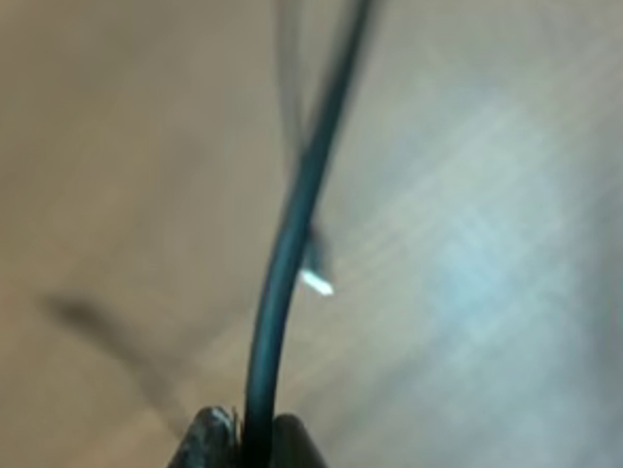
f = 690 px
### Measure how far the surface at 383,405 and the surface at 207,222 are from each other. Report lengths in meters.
They're about 0.156 metres apart.

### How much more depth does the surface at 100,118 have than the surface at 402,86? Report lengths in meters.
It's 0.079 metres farther away.

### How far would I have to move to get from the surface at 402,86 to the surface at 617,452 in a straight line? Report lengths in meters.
Roughly 0.219 metres in a straight line.

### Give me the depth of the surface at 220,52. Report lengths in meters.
It's about 0.442 metres away.

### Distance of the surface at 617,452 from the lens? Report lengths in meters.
About 0.355 metres from the camera.

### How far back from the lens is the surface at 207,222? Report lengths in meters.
The surface at 207,222 sits about 0.442 metres away.

